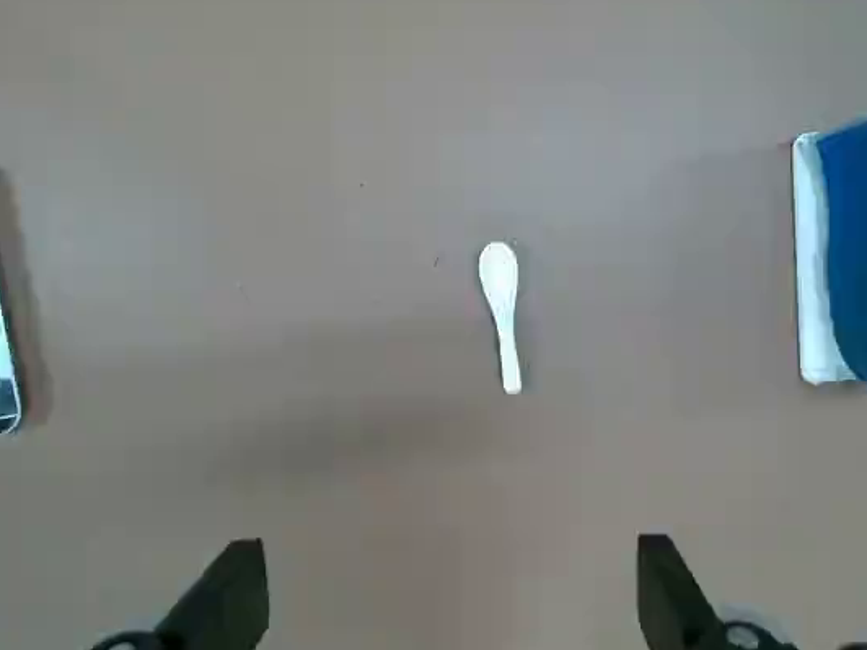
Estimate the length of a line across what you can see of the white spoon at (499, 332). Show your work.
Actual size ≈ 13.9 cm
Edge pixels: (497, 241), (501, 383)
Size in pixels = √((501 − 497)² + (383 − 241)²) = 142 px
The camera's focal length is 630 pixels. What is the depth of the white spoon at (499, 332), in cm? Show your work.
Depth = focal length × actual size ÷ size in pixels = 630 × 13.9 ÷ 142 = 61.7 cm
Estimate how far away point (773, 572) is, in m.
0.65
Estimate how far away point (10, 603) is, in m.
0.65
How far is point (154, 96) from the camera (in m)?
0.59
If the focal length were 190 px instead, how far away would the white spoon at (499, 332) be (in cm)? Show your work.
Depth = focal length × actual size ÷ size in pixels = 190 × 13.9 ÷ 142 = 18.6 cm
